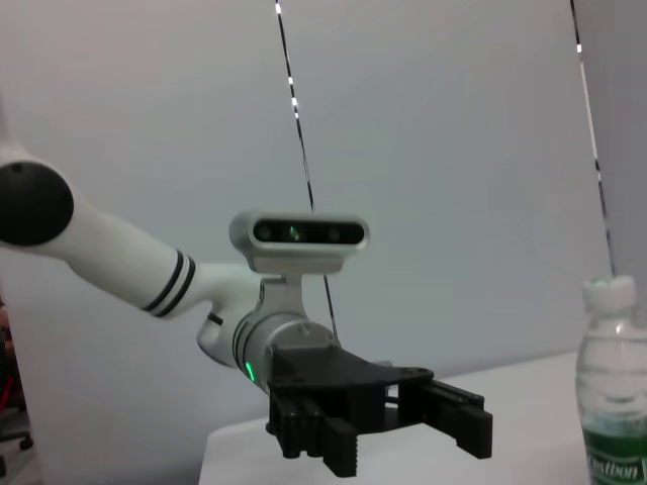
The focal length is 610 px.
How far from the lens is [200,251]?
0.835 m

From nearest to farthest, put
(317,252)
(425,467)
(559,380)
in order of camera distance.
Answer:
(317,252) < (425,467) < (559,380)

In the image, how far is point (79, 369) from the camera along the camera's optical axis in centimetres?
81.3

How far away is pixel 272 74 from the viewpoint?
833 mm

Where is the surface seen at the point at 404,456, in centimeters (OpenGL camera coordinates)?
(7.5, -21.4, -61.9)

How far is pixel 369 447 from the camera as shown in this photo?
2.168ft

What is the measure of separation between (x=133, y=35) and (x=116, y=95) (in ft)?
0.267

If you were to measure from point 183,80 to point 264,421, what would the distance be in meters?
0.466

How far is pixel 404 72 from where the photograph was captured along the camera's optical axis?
2.778 ft

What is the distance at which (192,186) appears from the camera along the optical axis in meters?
0.831

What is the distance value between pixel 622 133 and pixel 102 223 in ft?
2.173

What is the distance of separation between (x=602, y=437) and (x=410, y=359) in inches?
18.91

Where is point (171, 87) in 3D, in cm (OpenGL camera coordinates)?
(-21.1, 20.9, -82.1)

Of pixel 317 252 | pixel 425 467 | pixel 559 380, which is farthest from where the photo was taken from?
pixel 559 380

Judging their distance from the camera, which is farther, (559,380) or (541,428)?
(559,380)

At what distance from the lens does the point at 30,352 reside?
80.5 centimetres

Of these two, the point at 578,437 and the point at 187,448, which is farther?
the point at 187,448

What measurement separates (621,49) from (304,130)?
41.7cm

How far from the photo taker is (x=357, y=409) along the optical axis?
0.335 meters

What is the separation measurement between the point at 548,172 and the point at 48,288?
2.289 ft

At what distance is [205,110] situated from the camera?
827mm

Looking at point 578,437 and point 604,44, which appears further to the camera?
point 604,44

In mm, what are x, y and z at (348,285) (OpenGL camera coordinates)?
(26, -59, -861)
